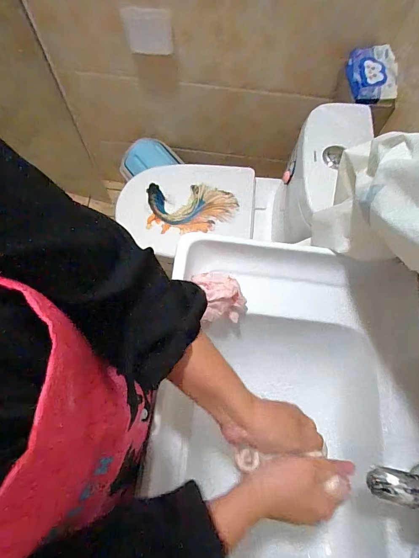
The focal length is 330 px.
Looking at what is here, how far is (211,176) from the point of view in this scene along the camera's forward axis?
3.410ft

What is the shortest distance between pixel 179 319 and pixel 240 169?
2.686ft

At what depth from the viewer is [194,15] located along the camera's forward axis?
90.9cm

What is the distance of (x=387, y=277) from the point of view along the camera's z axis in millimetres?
550

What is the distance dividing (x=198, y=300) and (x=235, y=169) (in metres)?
0.803

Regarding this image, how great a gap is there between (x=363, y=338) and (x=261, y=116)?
908 mm

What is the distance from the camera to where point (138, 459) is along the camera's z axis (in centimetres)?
43.4

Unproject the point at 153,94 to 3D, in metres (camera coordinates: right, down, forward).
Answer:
(-0.198, -0.651, 1.149)

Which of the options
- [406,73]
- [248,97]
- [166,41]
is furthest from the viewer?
[248,97]

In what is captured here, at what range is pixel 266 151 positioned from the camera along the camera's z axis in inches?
50.55

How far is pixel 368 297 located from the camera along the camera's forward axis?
1.901 feet

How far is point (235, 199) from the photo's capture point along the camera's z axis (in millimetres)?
1011

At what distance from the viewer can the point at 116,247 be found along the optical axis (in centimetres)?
30.6

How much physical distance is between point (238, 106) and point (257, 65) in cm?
14.4

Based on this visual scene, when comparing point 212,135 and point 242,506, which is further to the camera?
point 212,135

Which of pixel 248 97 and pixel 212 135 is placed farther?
pixel 212 135

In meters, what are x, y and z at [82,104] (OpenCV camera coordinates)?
(-0.458, -0.632, 1.184)

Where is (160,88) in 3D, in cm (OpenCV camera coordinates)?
(-16.8, -65.7, 112.7)

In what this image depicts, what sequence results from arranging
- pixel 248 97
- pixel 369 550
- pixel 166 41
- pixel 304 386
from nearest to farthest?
pixel 369 550, pixel 304 386, pixel 166 41, pixel 248 97

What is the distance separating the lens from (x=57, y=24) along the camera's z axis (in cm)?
98.3

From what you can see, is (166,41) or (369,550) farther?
(166,41)

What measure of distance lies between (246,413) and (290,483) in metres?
0.086

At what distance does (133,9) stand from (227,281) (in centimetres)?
86.7
